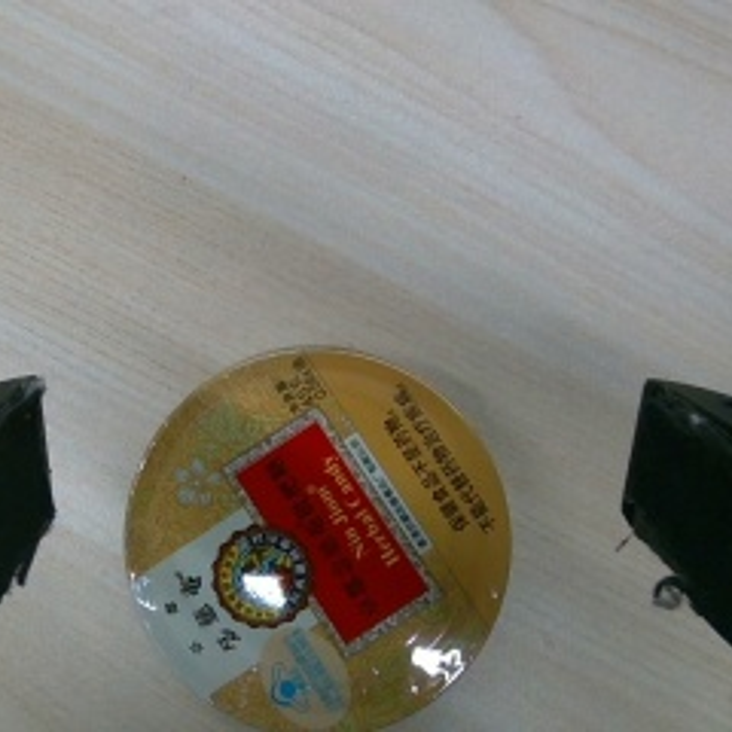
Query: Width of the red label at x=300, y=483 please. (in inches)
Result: 0.6
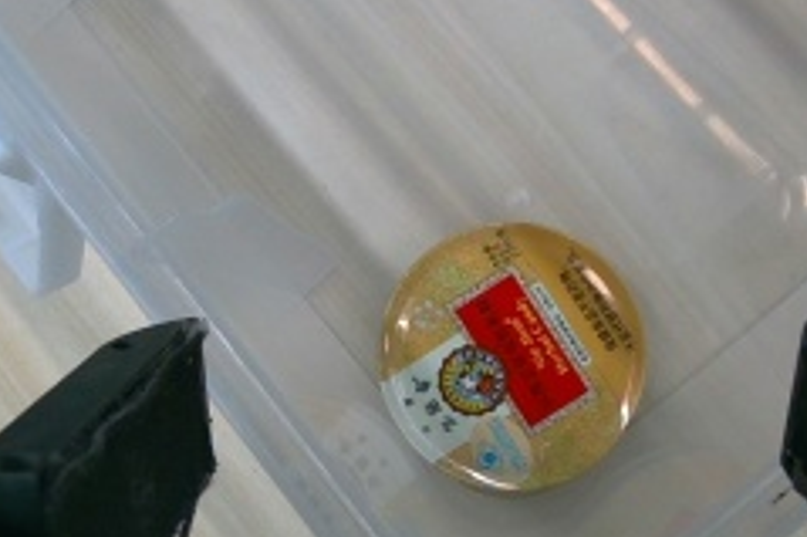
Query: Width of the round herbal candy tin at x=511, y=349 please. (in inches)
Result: 2.6
